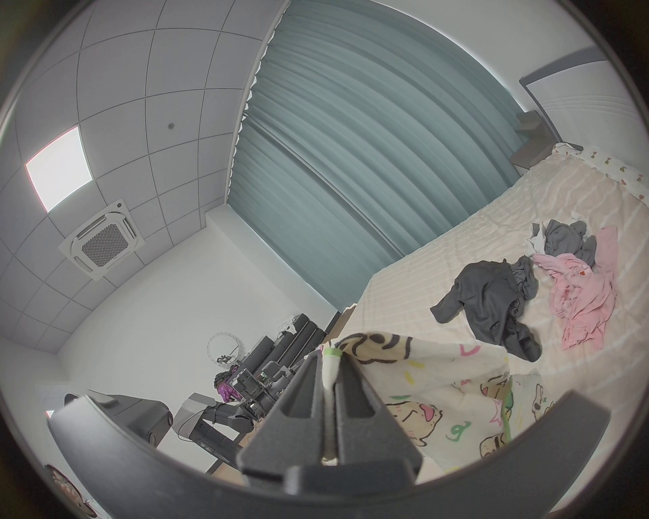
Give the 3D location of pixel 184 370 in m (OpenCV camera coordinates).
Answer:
(-1.987, 1.573, 1.799)

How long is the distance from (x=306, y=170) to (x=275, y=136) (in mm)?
562

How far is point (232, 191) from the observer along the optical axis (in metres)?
2.67

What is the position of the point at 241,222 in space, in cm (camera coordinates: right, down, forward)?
(-146.4, -65.7, 290.8)

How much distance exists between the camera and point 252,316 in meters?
2.64

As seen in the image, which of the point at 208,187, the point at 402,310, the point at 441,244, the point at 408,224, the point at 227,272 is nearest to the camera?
the point at 402,310

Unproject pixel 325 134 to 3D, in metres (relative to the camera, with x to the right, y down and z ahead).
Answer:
(0.008, -1.180, 1.433)

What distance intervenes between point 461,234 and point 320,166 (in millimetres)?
1407

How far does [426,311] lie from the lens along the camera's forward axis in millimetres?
772

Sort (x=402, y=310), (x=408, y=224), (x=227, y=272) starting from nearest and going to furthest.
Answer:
(x=402, y=310) → (x=408, y=224) → (x=227, y=272)

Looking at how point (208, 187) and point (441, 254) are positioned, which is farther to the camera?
point (208, 187)

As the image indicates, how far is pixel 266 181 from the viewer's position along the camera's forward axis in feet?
7.06

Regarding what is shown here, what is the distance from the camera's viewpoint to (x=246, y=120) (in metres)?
1.72

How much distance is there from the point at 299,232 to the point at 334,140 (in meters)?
1.27

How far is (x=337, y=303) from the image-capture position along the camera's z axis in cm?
286.2

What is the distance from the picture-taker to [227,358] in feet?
7.12

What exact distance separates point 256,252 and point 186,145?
6.062ft

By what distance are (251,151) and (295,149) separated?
2.477 ft

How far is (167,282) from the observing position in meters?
2.20

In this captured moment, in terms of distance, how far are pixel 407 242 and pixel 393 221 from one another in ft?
0.82

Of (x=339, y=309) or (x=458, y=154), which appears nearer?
(x=458, y=154)

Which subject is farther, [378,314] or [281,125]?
[281,125]

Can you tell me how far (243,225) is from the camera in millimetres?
2903
